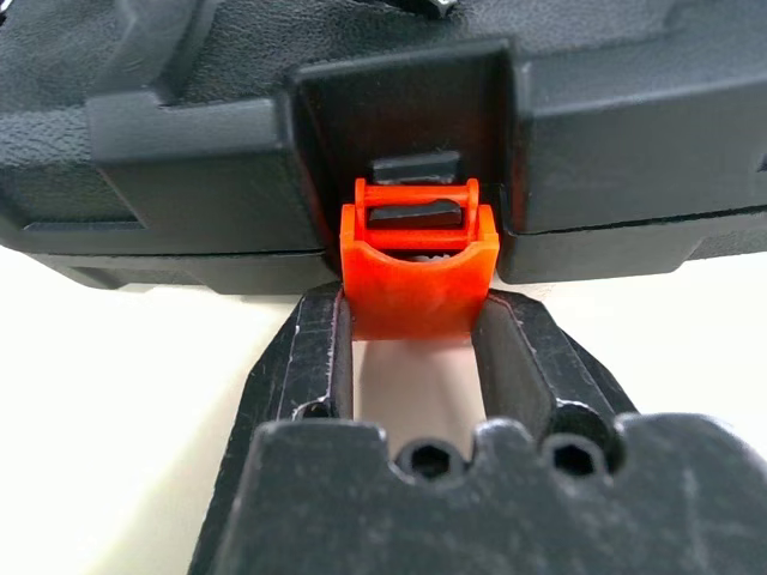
width of the orange latch @ [400, 298] in scene (inches) = 1.0
viewer distance to the orange latch @ [400, 298] (inches) = 3.4
